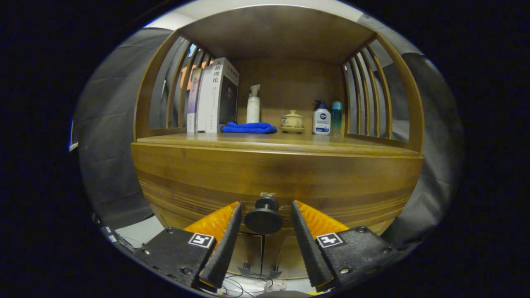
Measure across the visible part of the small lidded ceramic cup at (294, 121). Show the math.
Real span: about 6.9 cm
Edge pixels: (281, 121), (303, 122)
Span in pixels = sqrt((303 - 281)^2 + (122 - 121)^2) = 22 px
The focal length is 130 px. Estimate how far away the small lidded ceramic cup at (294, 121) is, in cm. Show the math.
Distance from the camera = focal length * real span / span in pixels = 130 * 6.9 / 22 = 40.8 cm
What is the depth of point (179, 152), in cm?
13.7
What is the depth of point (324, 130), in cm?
42.5
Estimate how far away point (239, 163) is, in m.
0.131
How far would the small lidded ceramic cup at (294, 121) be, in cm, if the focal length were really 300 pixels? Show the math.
Distance from the camera = focal length * real span / span in pixels = 300 * 6.9 / 22 = 94.1 cm
